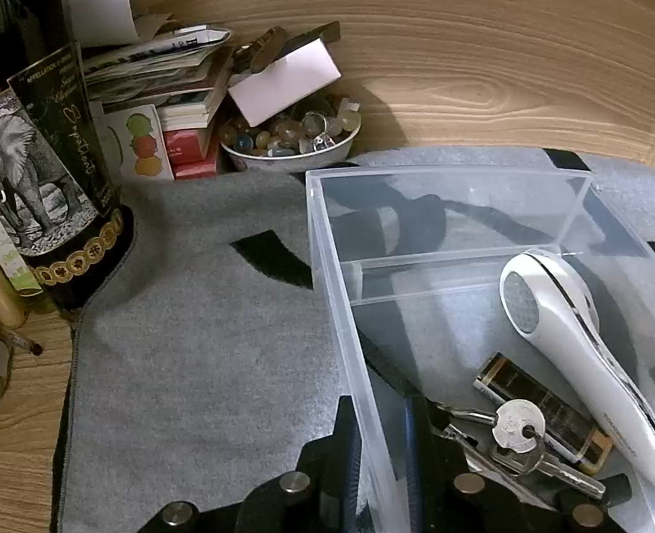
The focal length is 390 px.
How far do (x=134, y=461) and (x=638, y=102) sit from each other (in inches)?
22.74

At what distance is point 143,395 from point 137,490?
0.161 ft

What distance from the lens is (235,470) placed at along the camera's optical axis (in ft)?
0.489

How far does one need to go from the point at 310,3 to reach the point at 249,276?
22.7 centimetres

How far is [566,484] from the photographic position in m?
0.127

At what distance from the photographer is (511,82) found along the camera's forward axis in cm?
32.3

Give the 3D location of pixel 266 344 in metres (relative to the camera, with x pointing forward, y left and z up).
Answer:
(0.193, 0.032, -0.039)

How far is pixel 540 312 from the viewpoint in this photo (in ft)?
0.544

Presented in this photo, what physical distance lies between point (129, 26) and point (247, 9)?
12.4cm

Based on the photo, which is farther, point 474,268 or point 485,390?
point 474,268

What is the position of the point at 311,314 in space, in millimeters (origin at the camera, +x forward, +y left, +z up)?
(205, 9, -25)

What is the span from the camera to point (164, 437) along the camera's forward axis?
6.30 inches

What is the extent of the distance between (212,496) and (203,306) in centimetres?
10.3

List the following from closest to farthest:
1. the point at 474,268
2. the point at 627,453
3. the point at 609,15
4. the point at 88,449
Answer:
the point at 627,453 → the point at 88,449 → the point at 474,268 → the point at 609,15

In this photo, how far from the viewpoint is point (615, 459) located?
0.135 m

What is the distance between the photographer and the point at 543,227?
205 mm

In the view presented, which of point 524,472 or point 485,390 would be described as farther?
point 485,390

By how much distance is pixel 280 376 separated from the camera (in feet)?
0.594

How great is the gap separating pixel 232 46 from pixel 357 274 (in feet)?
0.742

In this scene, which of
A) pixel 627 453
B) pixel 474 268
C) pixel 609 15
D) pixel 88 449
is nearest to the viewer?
pixel 627 453

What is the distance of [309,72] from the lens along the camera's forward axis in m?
0.242

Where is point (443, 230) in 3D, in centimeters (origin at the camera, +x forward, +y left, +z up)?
(20.1, -6.1, 2.0)
